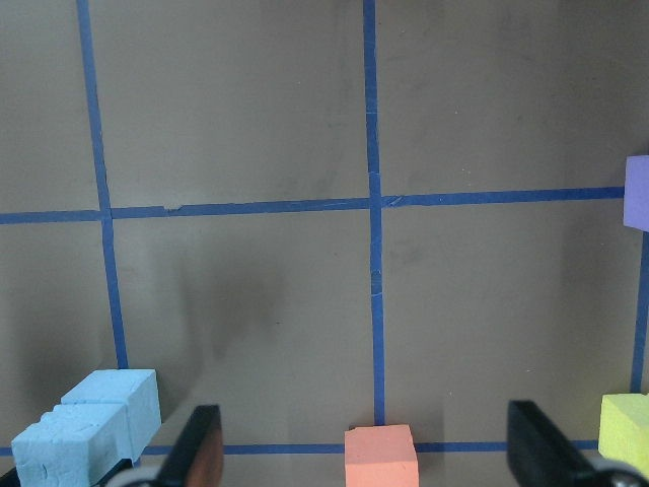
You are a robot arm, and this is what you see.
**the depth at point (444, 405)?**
447 millimetres.

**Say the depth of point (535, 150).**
402 millimetres.

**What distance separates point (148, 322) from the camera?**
445 millimetres.

